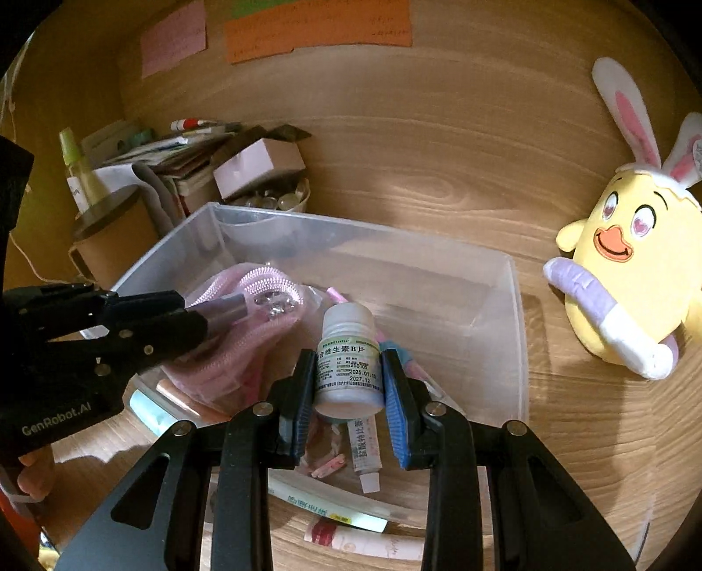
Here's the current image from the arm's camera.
**What are the camera-frame x, y, z coordinates of the small white ointment tube, in m? The axes are x right, y up, z backward.**
(0.011, -0.090, -0.132)

**x, y, z in m of the white pill bottle relative to the camera (x right, y up, z backward)?**
(0.001, -0.029, -0.106)

